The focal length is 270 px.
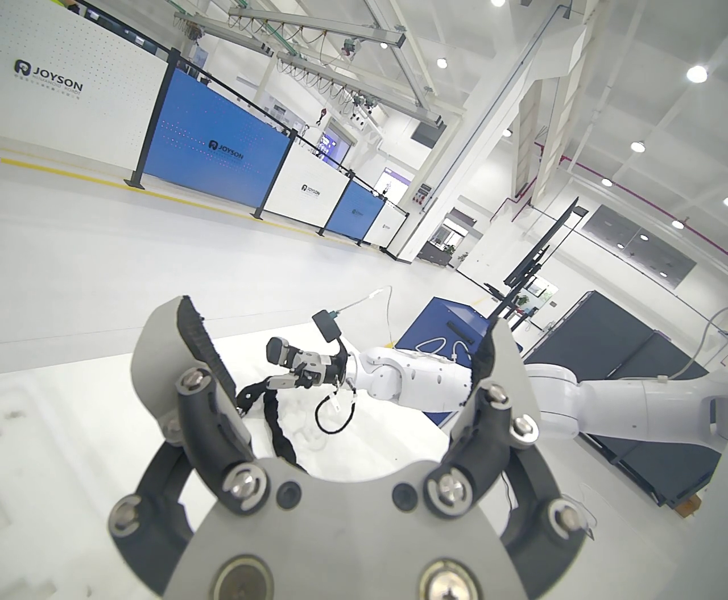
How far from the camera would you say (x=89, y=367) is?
396mm

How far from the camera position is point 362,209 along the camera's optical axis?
5.137m

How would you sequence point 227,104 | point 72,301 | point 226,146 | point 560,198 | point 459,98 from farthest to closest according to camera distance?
point 560,198, point 459,98, point 226,146, point 227,104, point 72,301

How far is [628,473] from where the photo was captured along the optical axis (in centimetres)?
323.9

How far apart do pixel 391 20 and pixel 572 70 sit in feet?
9.509

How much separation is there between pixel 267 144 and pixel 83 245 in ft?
7.542

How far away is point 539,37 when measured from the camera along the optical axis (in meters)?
3.730

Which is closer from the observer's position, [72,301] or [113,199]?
[72,301]

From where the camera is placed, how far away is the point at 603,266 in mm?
5229

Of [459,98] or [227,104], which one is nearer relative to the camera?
[227,104]

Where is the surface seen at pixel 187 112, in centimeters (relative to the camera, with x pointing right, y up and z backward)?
(-144.6, 172.7, -233.8)

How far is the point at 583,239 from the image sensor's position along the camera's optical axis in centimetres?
543.7

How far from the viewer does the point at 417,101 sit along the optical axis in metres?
5.232

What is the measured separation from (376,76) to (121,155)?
5.076m

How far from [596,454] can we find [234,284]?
476.6cm

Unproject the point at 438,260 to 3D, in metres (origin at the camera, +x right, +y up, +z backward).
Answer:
(2.412, 1.172, -7.222)

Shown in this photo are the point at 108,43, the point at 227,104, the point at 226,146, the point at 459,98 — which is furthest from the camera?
the point at 459,98

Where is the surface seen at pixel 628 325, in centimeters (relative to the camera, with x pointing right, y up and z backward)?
(319.5, -23.6, -290.2)

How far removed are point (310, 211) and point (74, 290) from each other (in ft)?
11.384

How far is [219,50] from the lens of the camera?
484.8 cm

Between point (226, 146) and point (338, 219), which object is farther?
point (338, 219)

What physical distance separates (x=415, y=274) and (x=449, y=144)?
257.7cm

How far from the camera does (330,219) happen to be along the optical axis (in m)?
4.729
